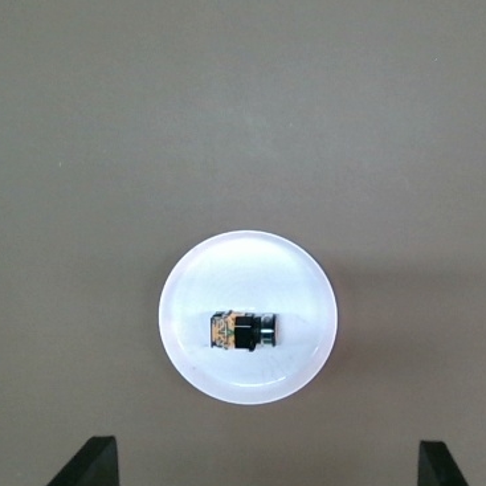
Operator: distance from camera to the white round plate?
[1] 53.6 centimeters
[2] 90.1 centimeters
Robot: [1]
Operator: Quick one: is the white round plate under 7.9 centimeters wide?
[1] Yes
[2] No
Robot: [2]
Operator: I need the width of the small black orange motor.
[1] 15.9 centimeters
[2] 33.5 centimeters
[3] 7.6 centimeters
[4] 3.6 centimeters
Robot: [4]
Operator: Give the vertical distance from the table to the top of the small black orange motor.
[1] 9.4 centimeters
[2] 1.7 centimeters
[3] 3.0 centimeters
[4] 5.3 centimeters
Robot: [3]
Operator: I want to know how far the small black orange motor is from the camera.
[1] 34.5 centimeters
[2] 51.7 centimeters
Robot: [2]
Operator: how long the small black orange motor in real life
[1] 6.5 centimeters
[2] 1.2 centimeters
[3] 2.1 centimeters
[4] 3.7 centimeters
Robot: [1]
